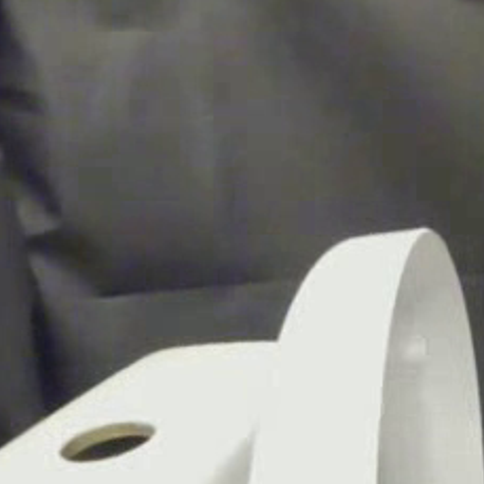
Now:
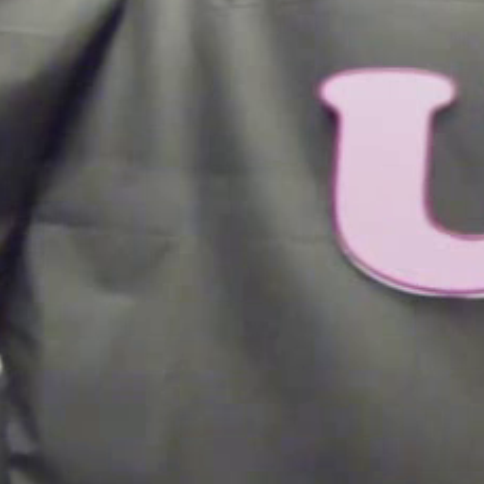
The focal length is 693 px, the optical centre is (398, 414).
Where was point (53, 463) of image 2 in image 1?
[82, 237]
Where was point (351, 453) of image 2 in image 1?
[448, 172]
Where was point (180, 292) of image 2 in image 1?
[209, 13]
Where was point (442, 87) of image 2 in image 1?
out of view
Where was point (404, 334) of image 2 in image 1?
out of view
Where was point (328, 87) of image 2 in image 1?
out of view
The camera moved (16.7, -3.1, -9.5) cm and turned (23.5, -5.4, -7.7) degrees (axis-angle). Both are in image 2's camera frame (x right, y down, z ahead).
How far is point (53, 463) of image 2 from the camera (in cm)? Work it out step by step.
Same point in image 1: (82, 237)
Lens distortion: too large to triangulate
Depth: about 68.9 cm
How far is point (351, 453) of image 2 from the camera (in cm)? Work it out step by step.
Same point in image 1: (448, 172)
Lens distortion: too large to triangulate
Depth: about 71.7 cm
